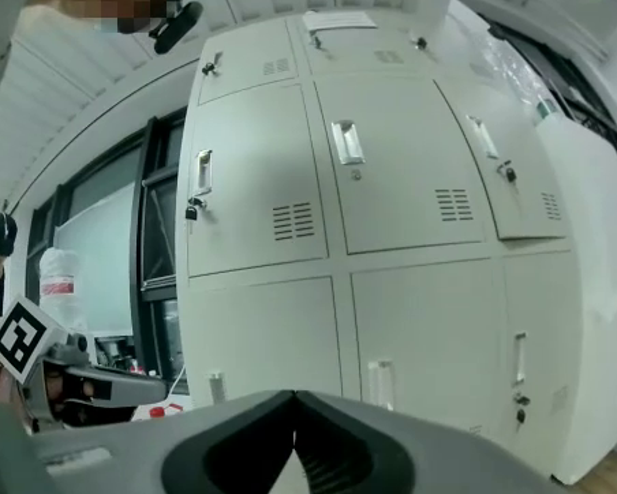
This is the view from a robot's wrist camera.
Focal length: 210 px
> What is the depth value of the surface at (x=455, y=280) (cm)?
31.2 cm
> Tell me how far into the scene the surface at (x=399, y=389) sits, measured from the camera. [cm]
27.6 cm
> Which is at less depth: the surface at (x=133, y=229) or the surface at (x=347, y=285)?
The surface at (x=347, y=285)
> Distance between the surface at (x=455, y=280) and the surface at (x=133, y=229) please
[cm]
173.7 cm
